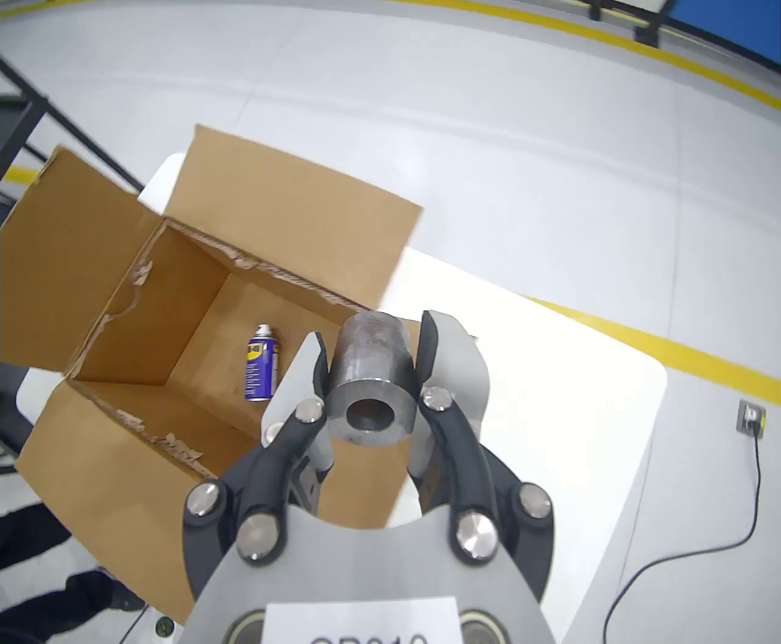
The blue spray can near (262, 363) has a width of 4.4cm.
Of the cardboard box near (104, 482) and the grey metal cylinder near (371, 379), the one nearer the lens is the grey metal cylinder.
